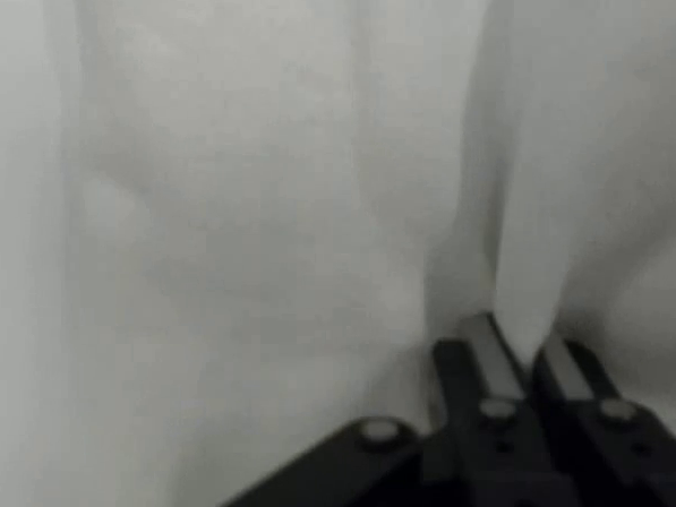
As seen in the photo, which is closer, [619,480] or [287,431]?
[619,480]

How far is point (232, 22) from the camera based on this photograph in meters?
0.16

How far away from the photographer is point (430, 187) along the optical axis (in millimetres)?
162

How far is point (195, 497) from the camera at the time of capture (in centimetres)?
17.9

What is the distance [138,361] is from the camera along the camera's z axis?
0.582 feet

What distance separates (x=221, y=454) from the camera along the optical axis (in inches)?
6.93

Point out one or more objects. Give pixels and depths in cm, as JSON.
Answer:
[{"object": "towel", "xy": [261, 157], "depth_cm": 16.3}]

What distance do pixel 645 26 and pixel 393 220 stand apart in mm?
58

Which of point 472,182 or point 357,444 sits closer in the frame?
point 357,444

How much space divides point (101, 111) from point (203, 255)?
0.112 ft

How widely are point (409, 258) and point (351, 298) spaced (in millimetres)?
14

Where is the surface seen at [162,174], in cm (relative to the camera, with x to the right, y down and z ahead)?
(-3.4, -1.5, 16.4)

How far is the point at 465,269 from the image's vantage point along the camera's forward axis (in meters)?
0.17

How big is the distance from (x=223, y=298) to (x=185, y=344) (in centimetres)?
1.4

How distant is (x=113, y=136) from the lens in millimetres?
164

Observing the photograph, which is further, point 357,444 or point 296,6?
point 296,6

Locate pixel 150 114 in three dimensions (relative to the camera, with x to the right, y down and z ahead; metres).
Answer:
(-0.036, -0.027, 0.162)

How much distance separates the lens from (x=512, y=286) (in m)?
0.16
